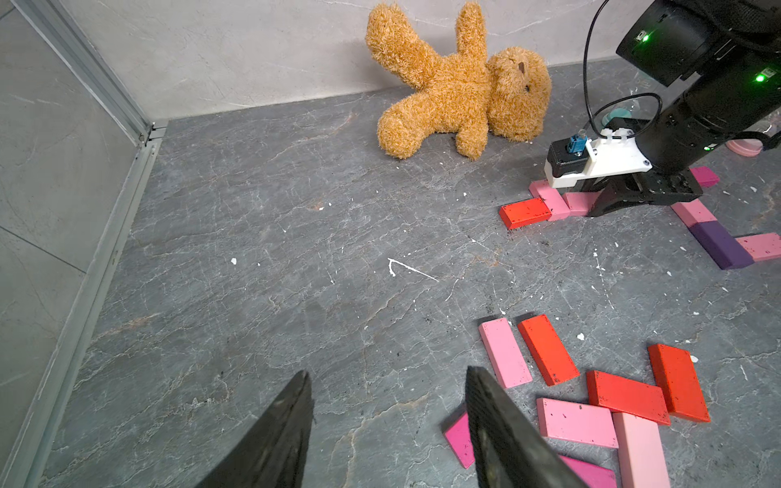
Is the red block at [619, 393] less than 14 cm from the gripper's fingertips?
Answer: no
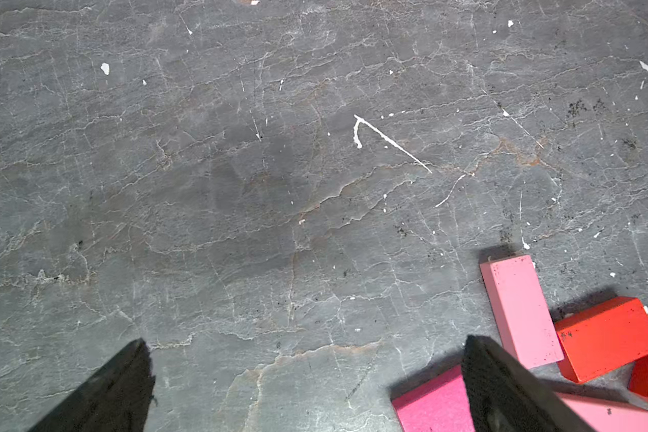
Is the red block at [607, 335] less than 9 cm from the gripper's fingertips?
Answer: no
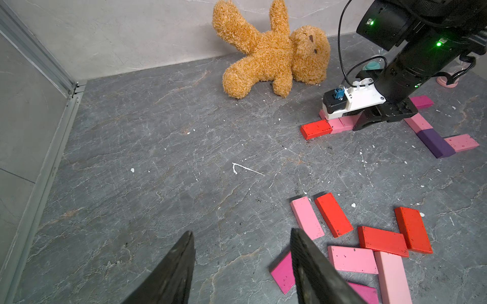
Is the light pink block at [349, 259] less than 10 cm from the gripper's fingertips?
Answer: no
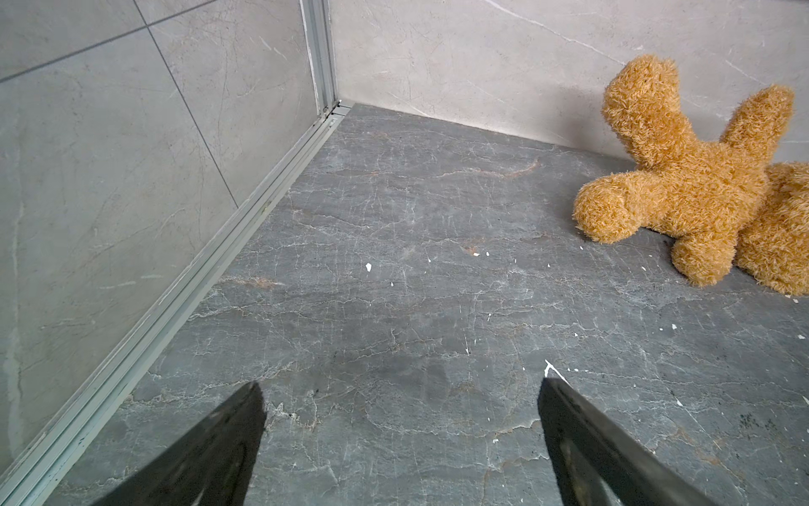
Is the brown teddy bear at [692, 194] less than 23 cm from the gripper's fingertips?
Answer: no
